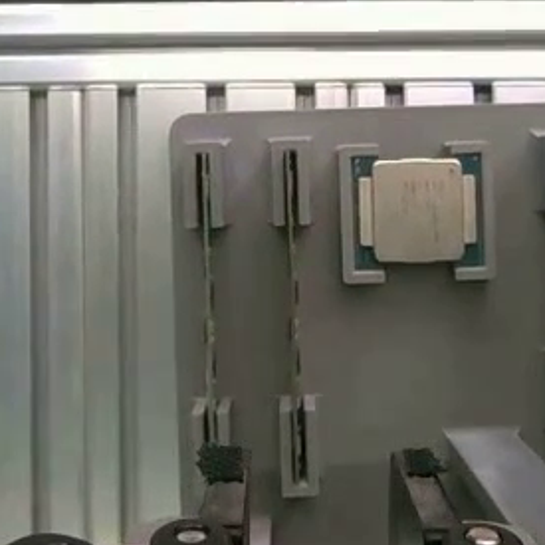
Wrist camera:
<question>Which way should the camera pan to push the square silver processor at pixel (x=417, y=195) further from the centre of the view, left or right?</question>
<answer>Left.</answer>
<question>If the square silver processor were pushed directly away from the centre of the photo, which way would it move in the image, left or right?</question>
<answer>Right.</answer>
